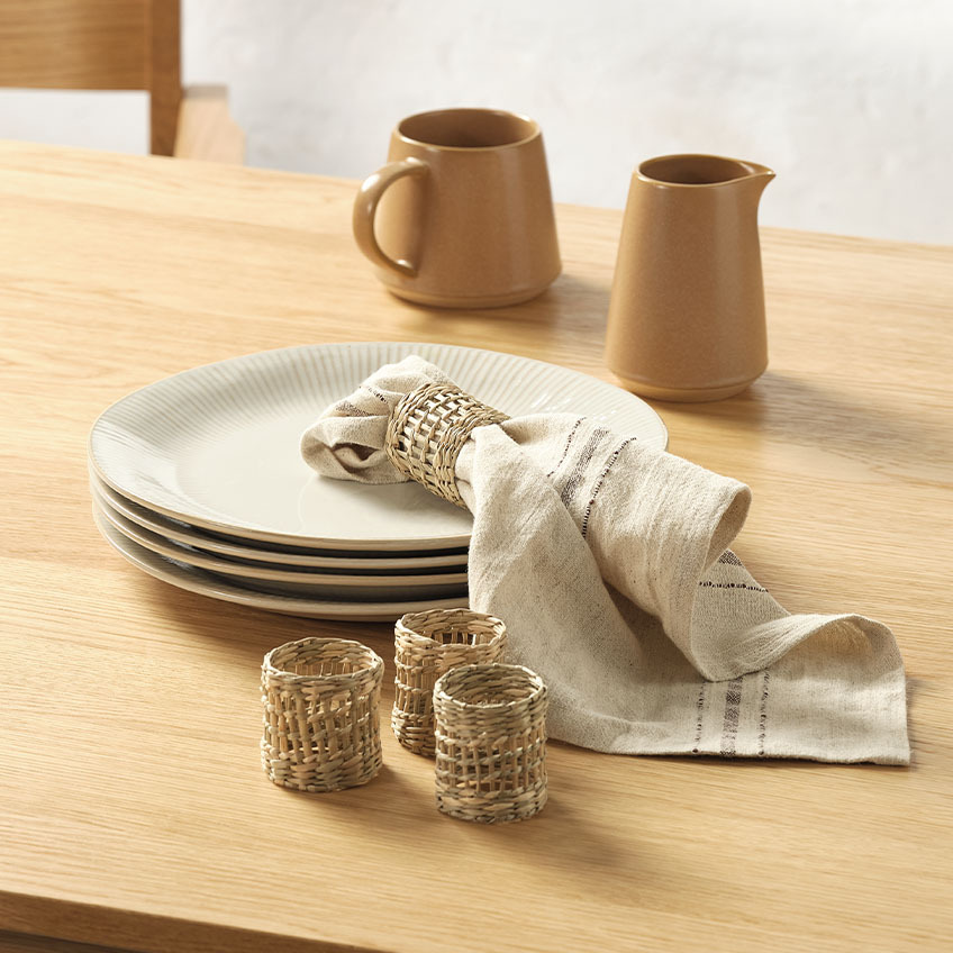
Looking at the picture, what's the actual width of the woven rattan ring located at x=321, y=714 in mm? ~45 millimetres
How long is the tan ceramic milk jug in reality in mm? ~133 millimetres
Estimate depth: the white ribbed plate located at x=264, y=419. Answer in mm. ~1104 millimetres
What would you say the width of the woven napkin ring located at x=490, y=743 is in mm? ~42 millimetres
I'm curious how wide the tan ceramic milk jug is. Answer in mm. ~81 millimetres
